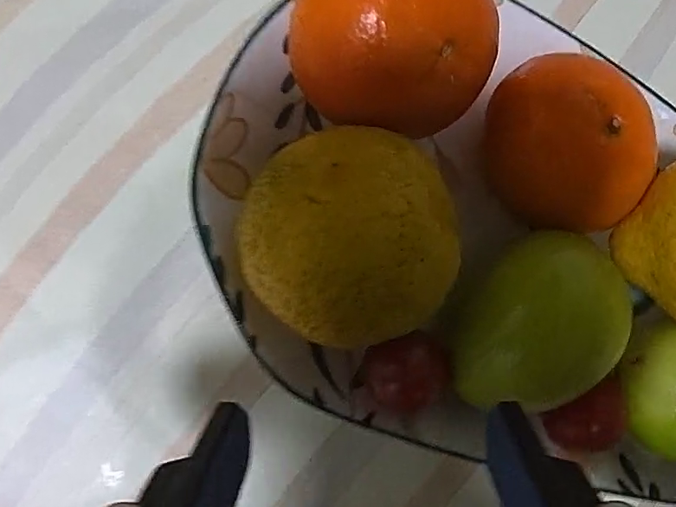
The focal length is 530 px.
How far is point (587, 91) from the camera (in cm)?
14.5
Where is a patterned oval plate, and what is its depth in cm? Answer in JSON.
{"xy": [257, 112], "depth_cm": 15.3}
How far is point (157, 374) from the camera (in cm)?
16.0
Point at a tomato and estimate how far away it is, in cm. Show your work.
Location: (406, 374)
Edge pixels: (366, 388), (449, 361)
Size in pixels = sqrt((449 - 366)^2 + (388 - 361)^2) = 87 px
Physical size ≈ 2.5 cm
Depth = focal length * physical size / size in pixels = 530 * 2.5 / 87 = 15.2 cm
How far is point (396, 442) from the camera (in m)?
0.18
